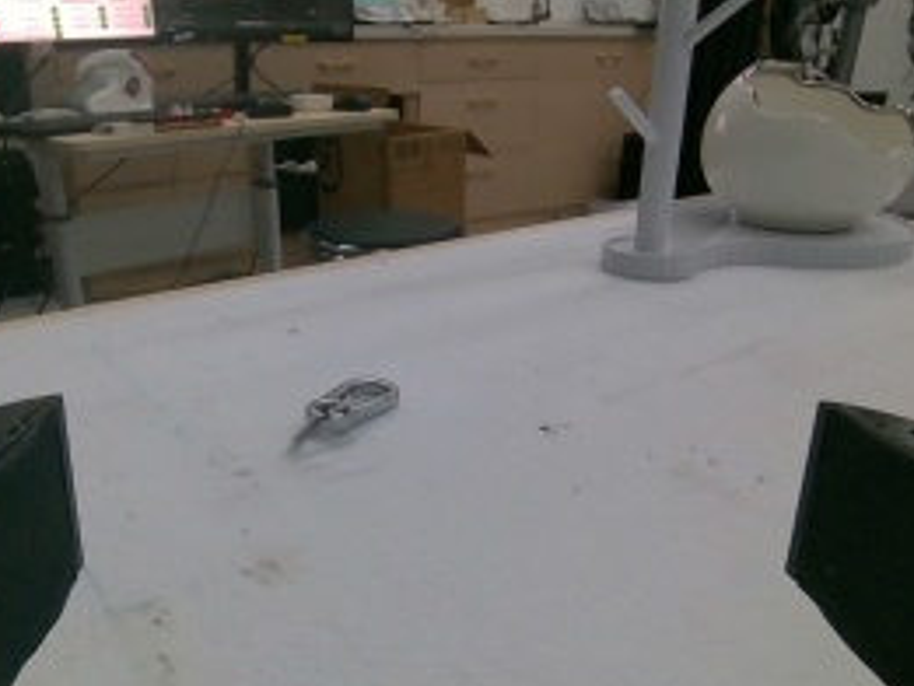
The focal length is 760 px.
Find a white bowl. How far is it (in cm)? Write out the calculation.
Location: (814, 152)
Edge pixels: (707, 120), (896, 194)
Span in pixels = sqrt((896 - 707)**2 + (194 - 120)**2) = 203 px
Physical span ~ 12.7 cm
Distance from the camera = focal length * physical span / span in pixels = 760 * 12.7 / 203 = 47.5 cm
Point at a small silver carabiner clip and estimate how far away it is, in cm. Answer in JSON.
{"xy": [365, 397], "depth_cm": 30.5}
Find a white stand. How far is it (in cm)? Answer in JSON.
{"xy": [716, 239], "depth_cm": 49.8}
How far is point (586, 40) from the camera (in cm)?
296.7
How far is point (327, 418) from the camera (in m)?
0.28
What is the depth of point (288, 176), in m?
2.34
